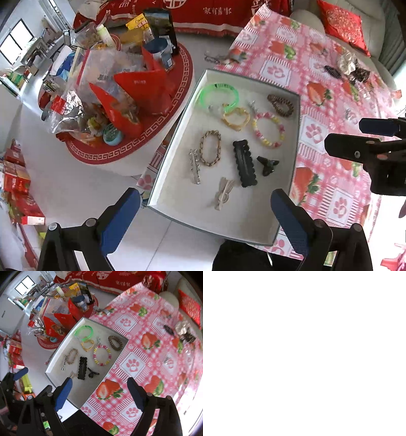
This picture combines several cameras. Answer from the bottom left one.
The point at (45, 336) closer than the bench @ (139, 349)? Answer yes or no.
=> no
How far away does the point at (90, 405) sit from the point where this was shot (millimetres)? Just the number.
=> 251
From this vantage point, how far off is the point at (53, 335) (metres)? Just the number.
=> 0.442
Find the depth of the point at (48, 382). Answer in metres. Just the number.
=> 0.922
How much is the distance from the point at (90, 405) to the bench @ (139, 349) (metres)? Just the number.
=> 0.275
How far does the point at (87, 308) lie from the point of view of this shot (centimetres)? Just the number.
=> 57.5
